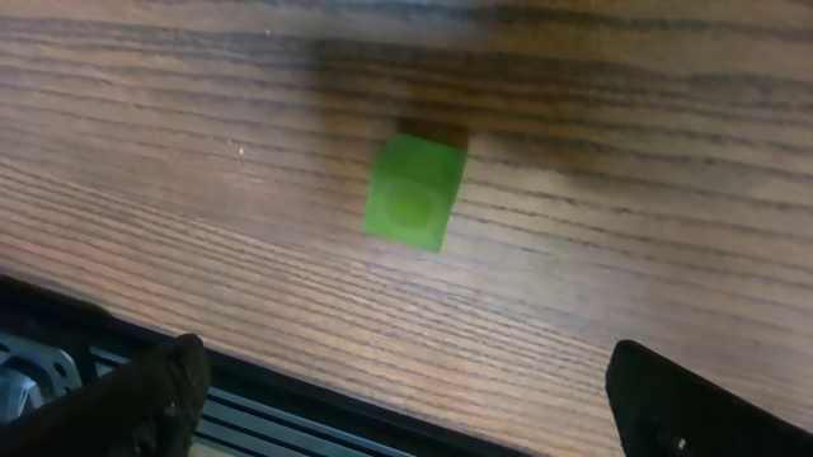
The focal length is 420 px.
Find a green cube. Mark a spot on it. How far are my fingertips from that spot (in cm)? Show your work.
Where the fingertips would meet: at (405, 360), depth ≈ 9.9 cm
Green cube: at (413, 192), depth ≈ 12.2 cm
Forward = object depth − fingertip depth = 12.2 − 9.9 = 2.3 cm
Right of the fingertips ≈ 0.2 cm
Down from the fingertips ≈ -4.2 cm
Total distance = √(forward² + right² + down²) = √(2.3² + 0.2² + (-4.2)²) = 4.8 cm
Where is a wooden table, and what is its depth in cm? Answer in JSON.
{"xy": [661, 151], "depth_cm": 12.6}
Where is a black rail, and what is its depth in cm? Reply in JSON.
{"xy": [254, 419], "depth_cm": 22.9}
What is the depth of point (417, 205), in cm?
12.4
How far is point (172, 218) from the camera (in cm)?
18.3
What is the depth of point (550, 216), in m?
0.144
